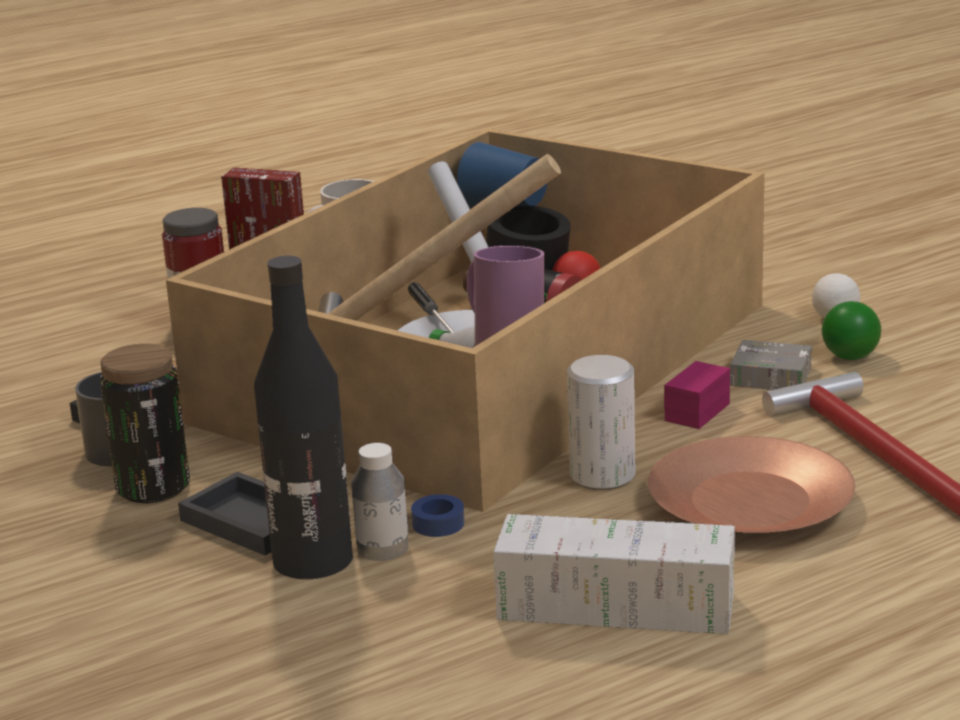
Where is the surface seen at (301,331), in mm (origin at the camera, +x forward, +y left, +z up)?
(1644, 158, 25)

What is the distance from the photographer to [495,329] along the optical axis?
1902mm

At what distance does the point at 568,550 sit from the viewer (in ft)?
5.267

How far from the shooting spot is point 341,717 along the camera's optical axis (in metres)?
1.515

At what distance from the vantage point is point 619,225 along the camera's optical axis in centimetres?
233.0

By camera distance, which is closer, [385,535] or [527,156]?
[385,535]

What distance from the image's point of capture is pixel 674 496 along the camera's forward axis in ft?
5.929

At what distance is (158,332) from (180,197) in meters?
0.512

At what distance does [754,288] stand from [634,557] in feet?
2.369

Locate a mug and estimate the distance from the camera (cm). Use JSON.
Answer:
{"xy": [504, 287], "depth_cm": 188.7}

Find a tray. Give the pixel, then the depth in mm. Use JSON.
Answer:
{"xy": [231, 512], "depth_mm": 1837}

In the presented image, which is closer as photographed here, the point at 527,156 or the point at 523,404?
the point at 523,404

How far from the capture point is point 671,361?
6.862ft

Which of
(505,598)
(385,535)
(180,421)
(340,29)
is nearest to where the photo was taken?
(505,598)

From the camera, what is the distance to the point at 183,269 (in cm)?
222.9

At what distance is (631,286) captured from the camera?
197.9 centimetres

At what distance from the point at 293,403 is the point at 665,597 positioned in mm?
368

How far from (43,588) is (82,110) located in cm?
162.3

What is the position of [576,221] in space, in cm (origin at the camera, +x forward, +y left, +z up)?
(236.7, -12.3, 17.7)
